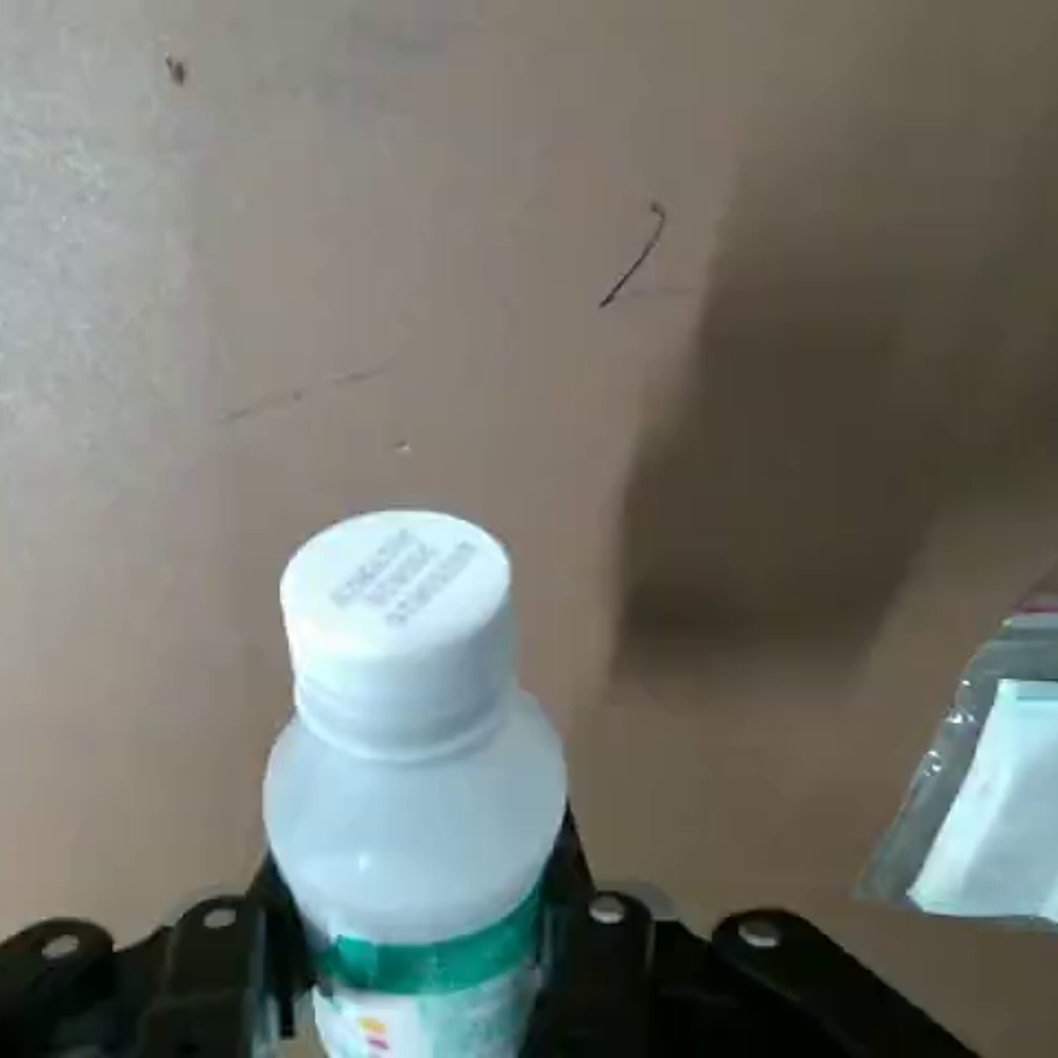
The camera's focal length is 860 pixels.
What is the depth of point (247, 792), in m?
0.260
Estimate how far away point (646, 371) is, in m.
0.166
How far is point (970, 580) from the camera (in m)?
0.184
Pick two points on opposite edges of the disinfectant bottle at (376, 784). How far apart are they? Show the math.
True size ≈ 4.1 cm
Edge pixels: (265, 784), (565, 784)
Size in pixels = 565 − 265 = 300 px
